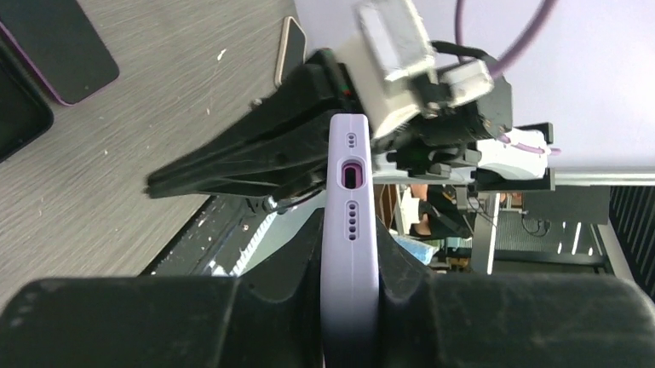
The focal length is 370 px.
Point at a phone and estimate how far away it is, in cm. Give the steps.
Pixel: (350, 263)
Edges: (322, 240), (376, 240)
Span in pixels = 376 - 322 = 54 px
True span ≈ 1.2 cm
Depth = focal length · true span / span in pixels = 370 · 1.2 / 54 = 8.2 cm
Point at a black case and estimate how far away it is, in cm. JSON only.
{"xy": [19, 114], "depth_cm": 28.5}
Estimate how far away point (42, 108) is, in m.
0.299
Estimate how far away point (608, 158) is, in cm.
80.5
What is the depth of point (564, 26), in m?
0.679
